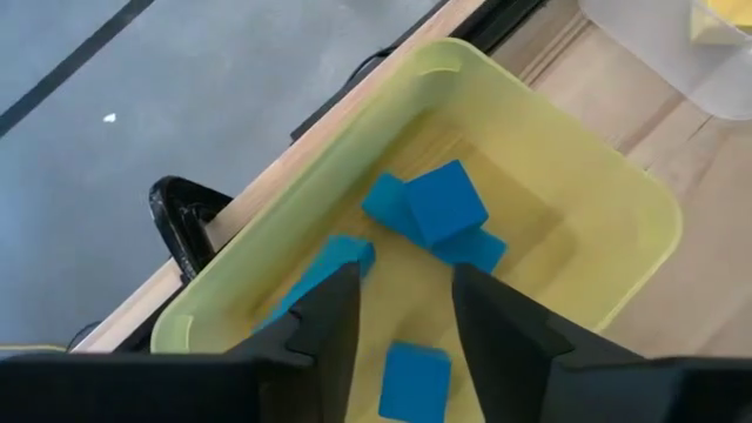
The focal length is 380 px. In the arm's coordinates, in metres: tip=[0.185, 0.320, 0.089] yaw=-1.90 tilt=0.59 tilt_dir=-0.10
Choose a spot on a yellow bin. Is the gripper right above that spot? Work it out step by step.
Yellow bin: pixel (585, 216)
Where the gripper would land: (426, 290)
Gap right in the image ≈ 0.084 m
Gap up in the image ≈ 0.037 m
Image right, in the arm's axes = (cos(yaw), sin(yaw)) = (cos(-1.90), sin(-1.90)) = (-0.323, -0.946)
Image up, in the arm's axes = (-sin(yaw), cos(yaw)) = (0.946, -0.323)
Move = gap right * image right + gap up * image up = 0.084 * (-0.323, -0.946) + 0.037 * (0.946, -0.323) = (0.008, -0.091) m
New position = tip + move = (0.185, 0.320) + (0.008, -0.091) = (0.193, 0.229) m
Distance to move = sqrt(0.008^2 + (-0.091)^2) = 0.091 m
Lined up (within 0.02 m)? 0.091 >= 0.02, so no
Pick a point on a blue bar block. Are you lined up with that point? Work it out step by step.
Blue bar block: pixel (346, 250)
Where the gripper would land: (426, 290)
Gap right in the image ≈ -0.040 m
Gap up in the image ≈ 0.020 m
Image right, in the arm's axes = (cos(yaw), sin(yaw)) = (cos(-1.90), sin(-1.90)) = (-0.323, -0.946)
Image up, in the arm's axes = (-sin(yaw), cos(yaw)) = (0.946, -0.323)
Move = gap right * image right + gap up * image up = -0.040 * (-0.323, -0.946) + 0.020 * (0.946, -0.323) = (0.032, 0.031) m
New position = tip + move = (0.185, 0.320) + (0.032, 0.031) = (0.217, 0.351) m
Distance to move = sqrt(0.032^2 + 0.031^2) = 0.045 m
Lined up (within 0.02 m)? 0.045 >= 0.02, so no
